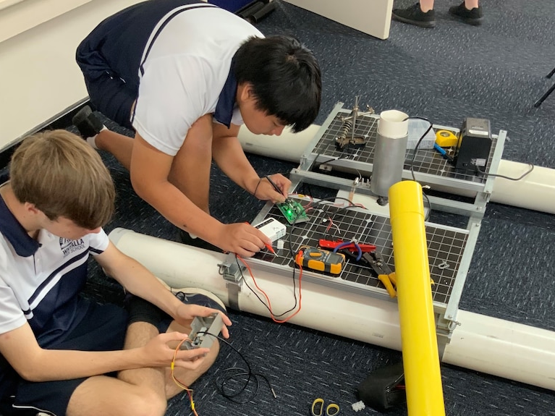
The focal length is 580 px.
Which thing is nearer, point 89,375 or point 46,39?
point 89,375

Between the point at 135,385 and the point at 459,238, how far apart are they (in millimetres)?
916

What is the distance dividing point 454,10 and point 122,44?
8.08ft

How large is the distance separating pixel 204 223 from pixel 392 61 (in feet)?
5.87

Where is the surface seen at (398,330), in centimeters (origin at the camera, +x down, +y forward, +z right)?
(30, 141, 30)

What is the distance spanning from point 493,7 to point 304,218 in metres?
2.59

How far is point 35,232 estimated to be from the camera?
1.17m

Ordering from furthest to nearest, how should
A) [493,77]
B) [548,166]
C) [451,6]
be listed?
[451,6] > [493,77] > [548,166]

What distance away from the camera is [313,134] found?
210 cm

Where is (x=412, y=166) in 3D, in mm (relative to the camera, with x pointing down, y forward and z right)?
(-134, 1867, 436)

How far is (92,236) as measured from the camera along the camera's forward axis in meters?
1.33

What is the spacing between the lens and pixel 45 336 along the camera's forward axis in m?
1.29

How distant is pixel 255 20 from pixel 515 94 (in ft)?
4.79

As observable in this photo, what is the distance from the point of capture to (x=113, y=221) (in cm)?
193

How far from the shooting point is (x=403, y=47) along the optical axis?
3.06 m

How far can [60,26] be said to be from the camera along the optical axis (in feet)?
7.35

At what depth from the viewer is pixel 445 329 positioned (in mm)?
1354

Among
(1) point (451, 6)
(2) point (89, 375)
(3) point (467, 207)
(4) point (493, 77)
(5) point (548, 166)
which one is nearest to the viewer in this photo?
(2) point (89, 375)

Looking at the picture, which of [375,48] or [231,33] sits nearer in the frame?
[231,33]

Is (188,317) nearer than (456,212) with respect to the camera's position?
Yes

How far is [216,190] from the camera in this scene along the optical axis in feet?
6.78

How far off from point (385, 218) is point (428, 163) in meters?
0.35

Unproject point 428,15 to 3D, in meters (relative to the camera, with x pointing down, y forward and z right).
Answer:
(-1.10, 3.29, 0.86)
